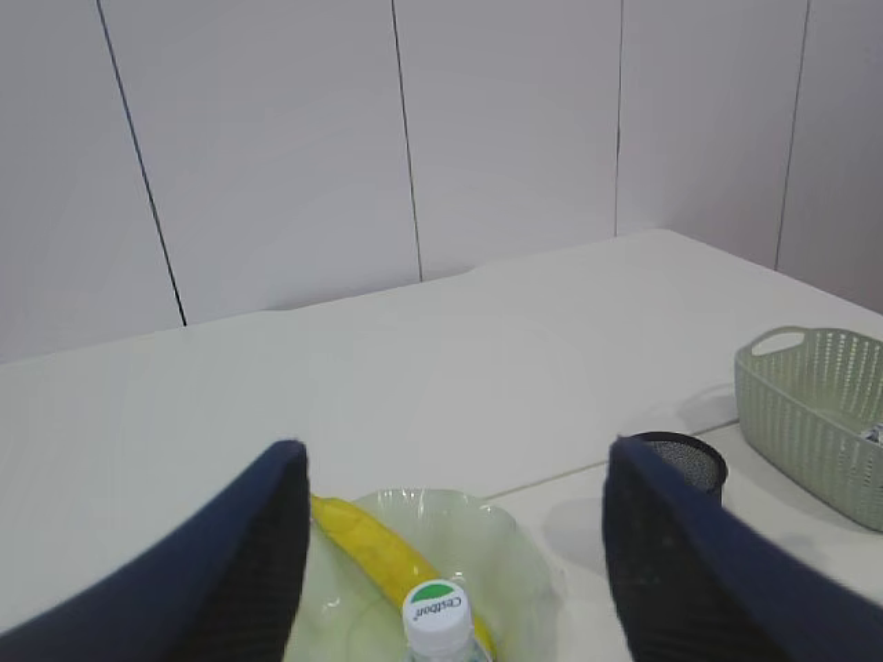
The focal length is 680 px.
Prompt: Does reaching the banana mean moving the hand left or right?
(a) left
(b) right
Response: a

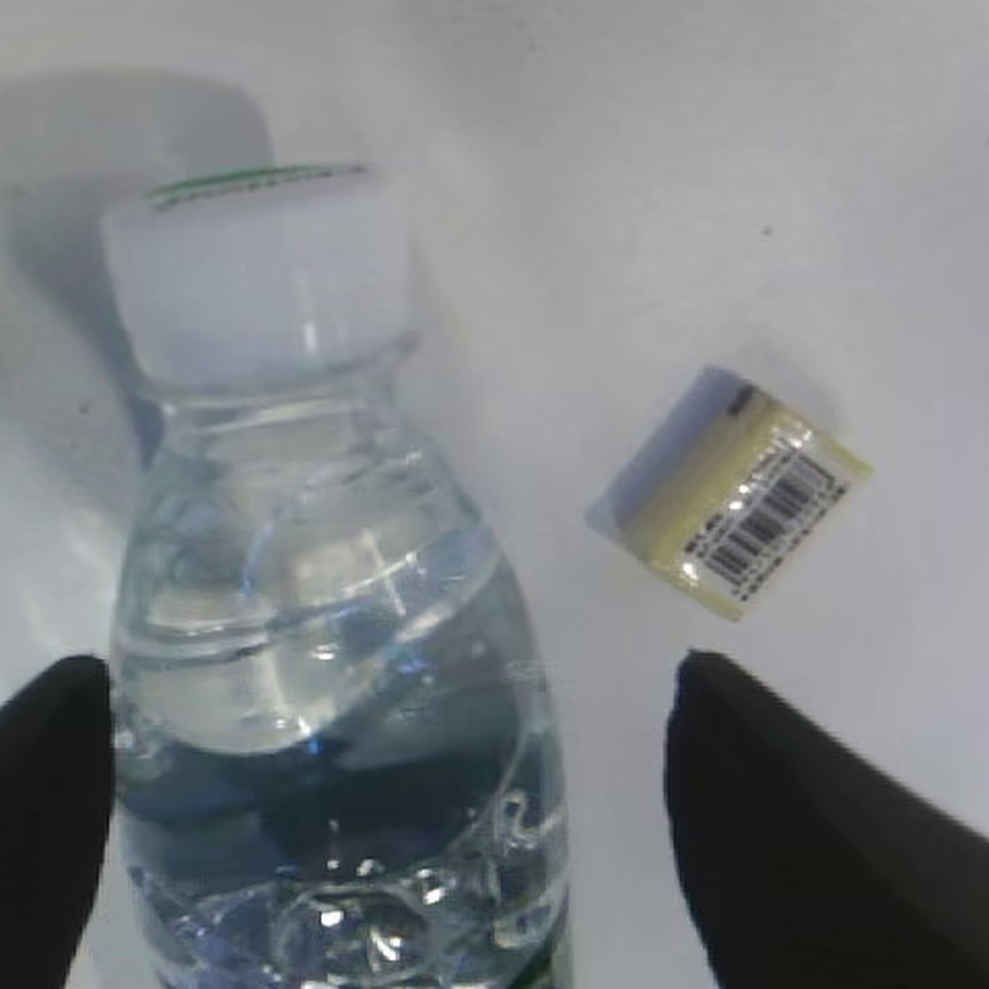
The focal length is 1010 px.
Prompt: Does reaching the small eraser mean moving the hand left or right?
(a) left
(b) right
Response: b

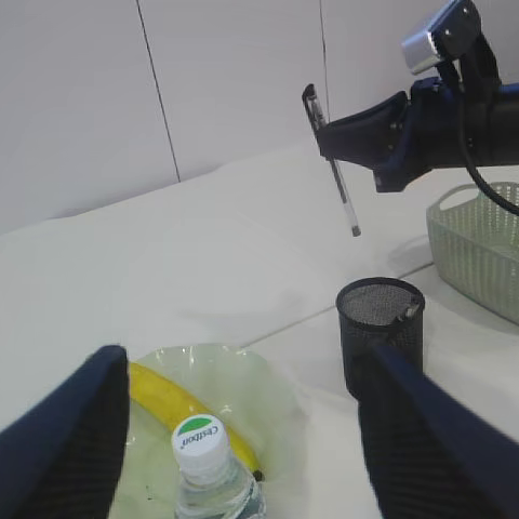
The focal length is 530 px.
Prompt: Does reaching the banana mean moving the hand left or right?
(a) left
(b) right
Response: a

